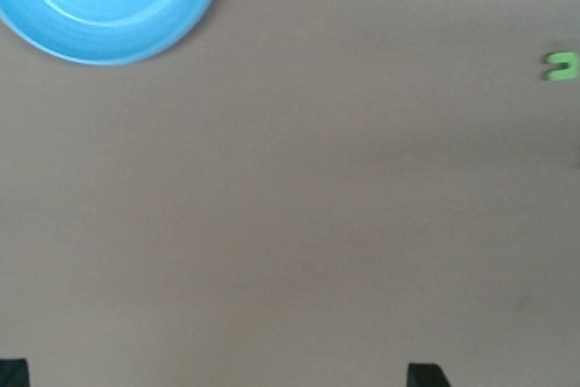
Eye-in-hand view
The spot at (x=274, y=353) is 0.0 cm above the work surface.
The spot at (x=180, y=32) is 2.2 cm above the work surface.
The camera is 54.4 cm above the work surface.
